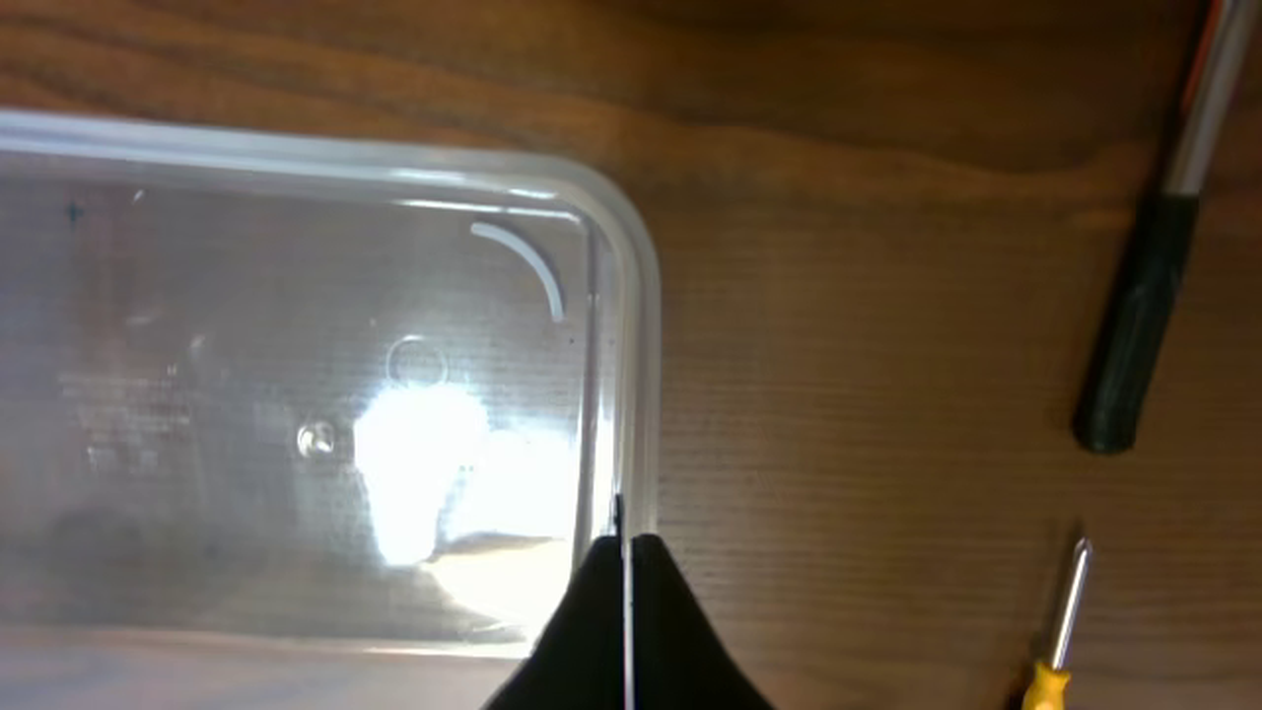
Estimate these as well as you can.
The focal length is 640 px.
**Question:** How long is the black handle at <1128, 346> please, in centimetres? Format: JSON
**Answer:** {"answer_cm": 8}

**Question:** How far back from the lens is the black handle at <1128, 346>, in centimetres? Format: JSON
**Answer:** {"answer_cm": 20}

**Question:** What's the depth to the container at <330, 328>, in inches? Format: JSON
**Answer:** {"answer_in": 8}

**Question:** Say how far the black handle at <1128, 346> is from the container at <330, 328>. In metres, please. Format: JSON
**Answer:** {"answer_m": 0.25}

